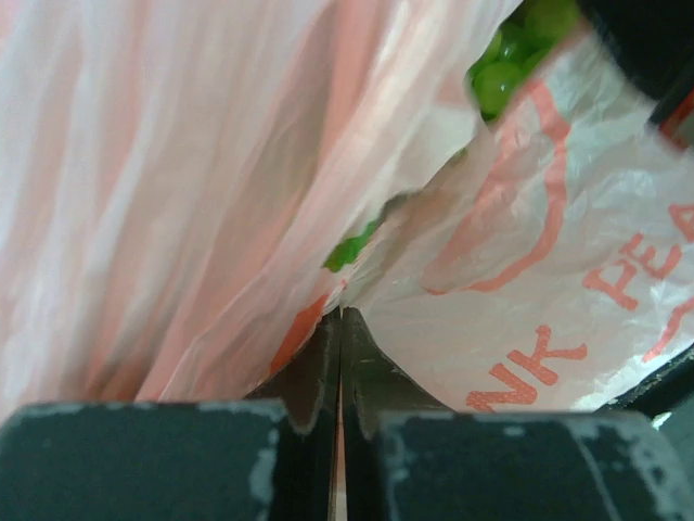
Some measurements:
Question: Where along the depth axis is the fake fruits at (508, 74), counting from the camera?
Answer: Depth: 15.7 cm.

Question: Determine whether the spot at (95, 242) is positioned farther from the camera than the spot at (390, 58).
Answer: yep

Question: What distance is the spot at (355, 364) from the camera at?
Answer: It's 9.8 cm away.

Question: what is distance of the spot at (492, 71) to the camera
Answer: Approximately 15.9 cm.

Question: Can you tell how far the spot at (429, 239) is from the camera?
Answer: Estimated at 16.6 cm.

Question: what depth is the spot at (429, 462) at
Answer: Close to 3.1 cm.

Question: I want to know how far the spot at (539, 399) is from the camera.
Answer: About 16.7 cm.

